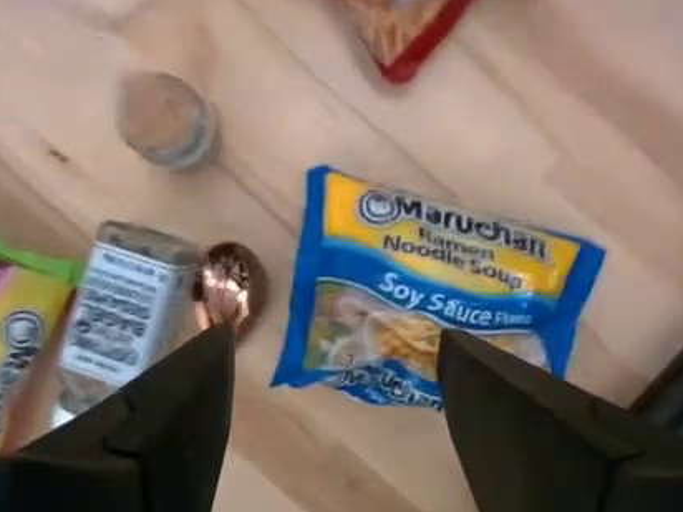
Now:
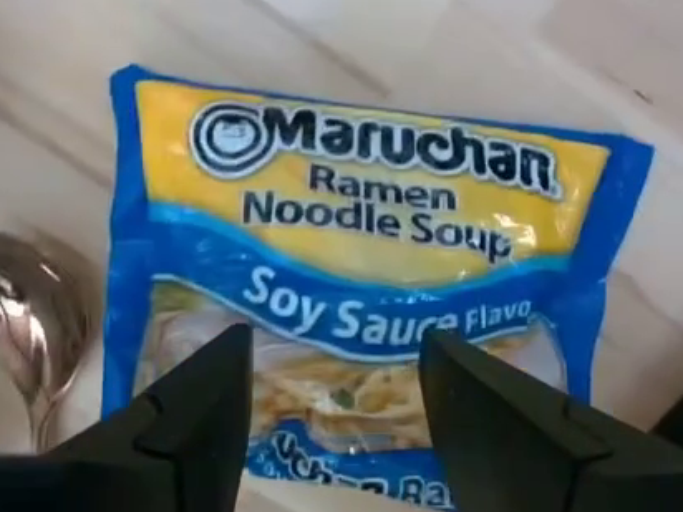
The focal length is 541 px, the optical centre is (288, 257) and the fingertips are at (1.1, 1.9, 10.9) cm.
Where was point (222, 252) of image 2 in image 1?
[369, 264]
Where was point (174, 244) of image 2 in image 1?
[342, 253]
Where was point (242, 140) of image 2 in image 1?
[384, 209]
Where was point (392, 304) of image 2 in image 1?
[459, 299]
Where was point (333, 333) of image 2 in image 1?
[427, 308]
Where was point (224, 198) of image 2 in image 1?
[372, 236]
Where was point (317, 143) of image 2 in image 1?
[423, 217]
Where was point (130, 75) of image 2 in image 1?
[322, 169]
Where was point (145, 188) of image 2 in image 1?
[323, 227]
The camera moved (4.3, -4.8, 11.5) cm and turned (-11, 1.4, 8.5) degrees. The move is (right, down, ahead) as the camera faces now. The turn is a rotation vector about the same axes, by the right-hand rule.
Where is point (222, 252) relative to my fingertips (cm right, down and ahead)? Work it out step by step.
Same point in image 1: (369, 264)
Lens distortion: small
With the camera's turn undone = (369, 264) rotated by (11, -1.4, -8.5) degrees = (349, 148)
Shift in x = 349 − 222 = 127 px
Pixels from centre = 349 − 288 = 61 px
Depth = (focal length × move right − pixels from centre × move ahead) ÷ shift = (541 × 4.3 − 61 × 11.5) ÷ 127 = (2326.3 − 701.5) ÷ 127 = 1624.8 ÷ 127 = 12.8 cm
Right of the camera = (x − centre x) × depth ÷ focal length = (222 − 288) × 12.8 ÷ 541 = -1.6 cm
Down from the camera = (y − centre y) × depth ÷ focal length = (252 − 257) × 12.8 ÷ 541 = -0.1 cm
From the fingertips = (right, down, depth) − fingertips = (-1.6, -0.1, 12.8) − (1.1, 1.9, 10.9) = (-2.7, -2.0, 1.9) cm
Between the fingers? no
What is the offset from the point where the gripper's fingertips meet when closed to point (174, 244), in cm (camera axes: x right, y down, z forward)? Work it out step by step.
Same point in image 1: (342, 253)
Lens distortion: small
With the camera's turn undone = (342, 253) rotated by (11, -1.4, -8.5) degrees = (321, 141)
Shift in x = 321 − 174 = 147 px
Pixels from centre = 321 − 288 = 33 px
Depth = (focal length × move right − pixels from centre × move ahead) ÷ shift = (541 × 4.3 − 33 × 11.5) ÷ 147 = (2326.3 − 379.5) ÷ 147 = 1946.8 ÷ 147 = 13.2 cm
Right of the camera = (x − centre x) × depth ÷ focal length = (174 − 288) × 13.2 ÷ 541 = -2.8 cm
Down from the camera = (y − centre y) × depth ÷ focal length = (244 − 257) × 13.2 ÷ 541 = -0.3 cm
From the fingertips = (right, down, depth) − fingertips = (-2.8, -0.3, 13.2) − (1.1, 1.9, 10.9) = (-3.9, -2.2, 2.3) cm
Between the fingers? no
